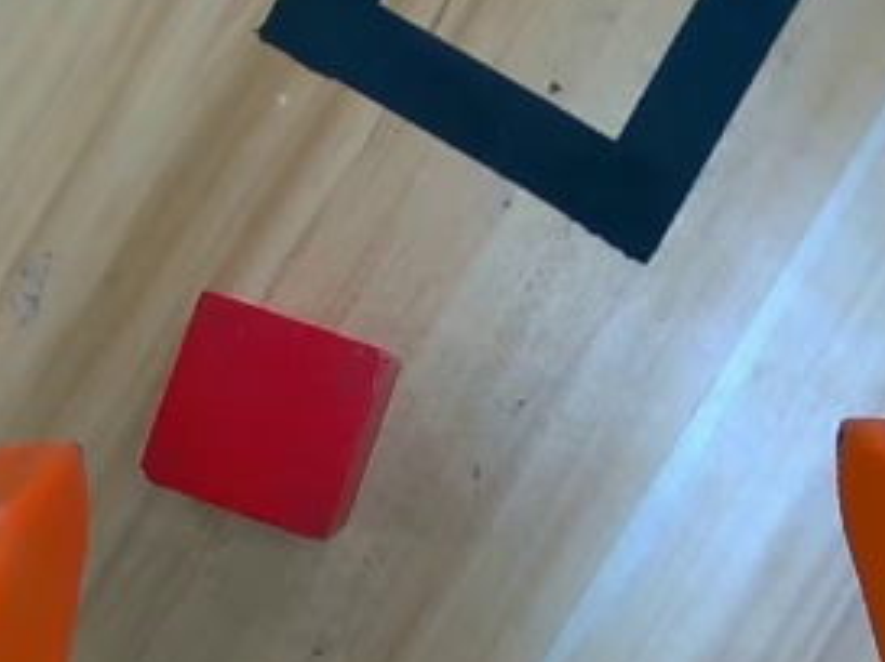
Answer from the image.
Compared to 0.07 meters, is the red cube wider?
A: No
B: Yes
A: No
